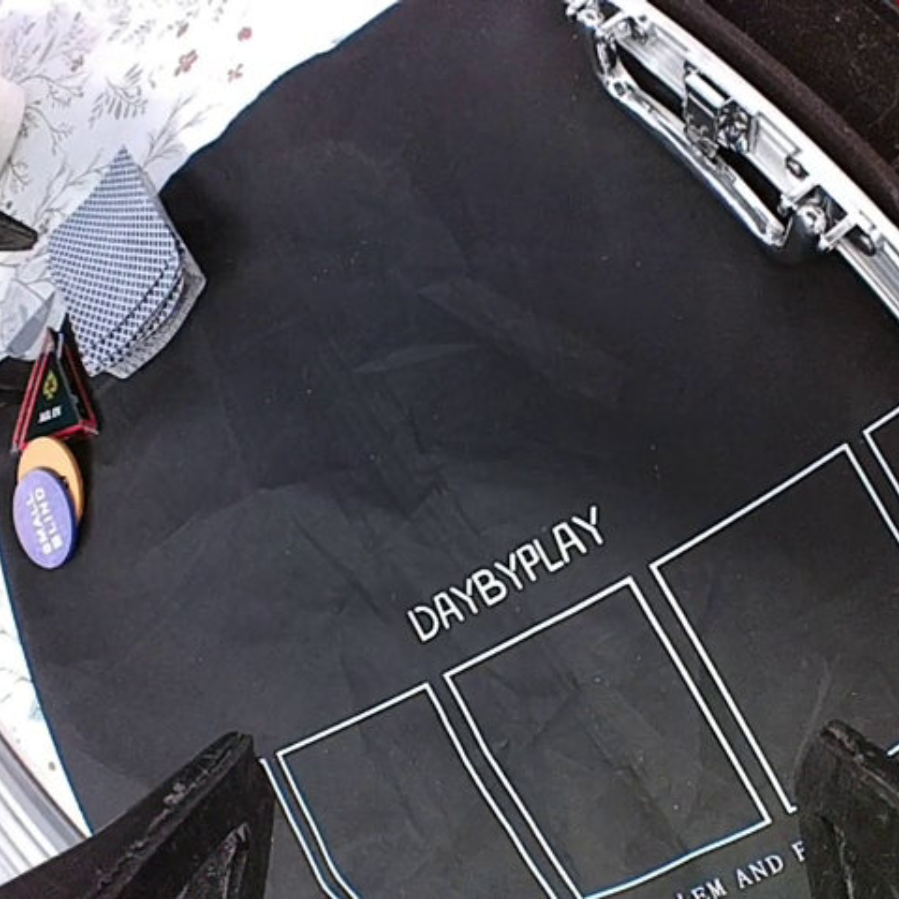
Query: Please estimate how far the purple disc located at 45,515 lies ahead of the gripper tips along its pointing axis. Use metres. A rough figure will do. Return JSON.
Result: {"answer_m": 0.14}
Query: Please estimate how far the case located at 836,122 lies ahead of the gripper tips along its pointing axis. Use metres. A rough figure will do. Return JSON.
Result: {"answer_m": 0.10}
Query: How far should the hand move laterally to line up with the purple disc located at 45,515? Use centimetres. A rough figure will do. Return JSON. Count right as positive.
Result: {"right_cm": -22}
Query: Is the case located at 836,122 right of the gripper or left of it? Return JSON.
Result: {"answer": "right"}
